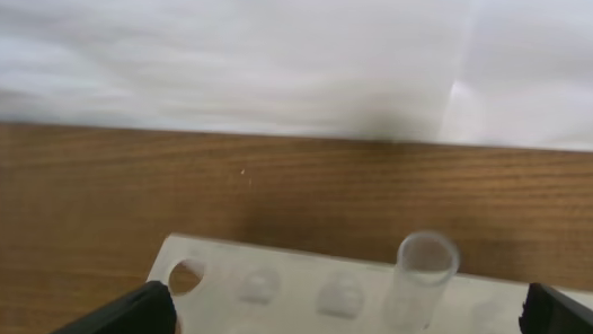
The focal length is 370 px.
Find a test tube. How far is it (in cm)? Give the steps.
Pixel: (414, 310)
Opposite edges: (394, 274), (445, 289)
Span in pixels = √((445 - 394)² + (289 - 274)²) = 53 px
True span ≈ 2.0 cm
Depth = focal length · true span / span in pixels = 370 · 2.0 / 53 = 14.0 cm
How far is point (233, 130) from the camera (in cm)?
30.5
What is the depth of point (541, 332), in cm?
8.8
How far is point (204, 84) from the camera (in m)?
0.267
